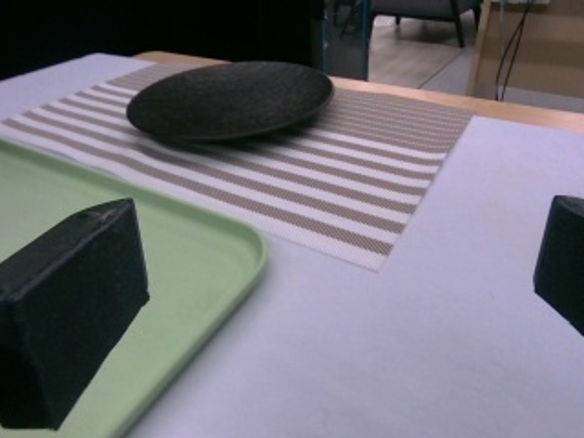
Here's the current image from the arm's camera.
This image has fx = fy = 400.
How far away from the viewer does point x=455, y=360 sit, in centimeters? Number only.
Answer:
18.1
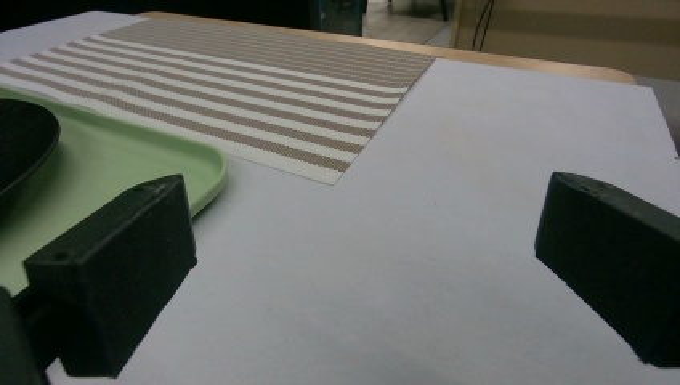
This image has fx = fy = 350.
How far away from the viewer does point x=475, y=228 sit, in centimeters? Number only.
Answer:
18.6
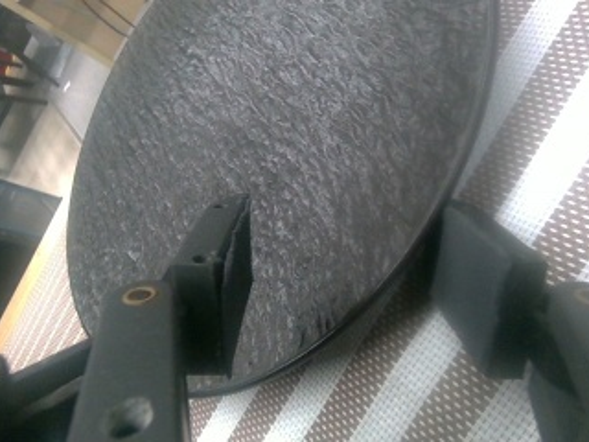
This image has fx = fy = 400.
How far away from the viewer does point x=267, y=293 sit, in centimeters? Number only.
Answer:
11.2
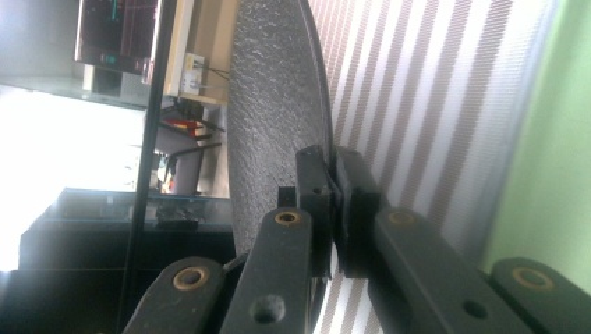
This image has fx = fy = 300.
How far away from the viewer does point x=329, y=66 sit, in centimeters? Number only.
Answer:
28.6
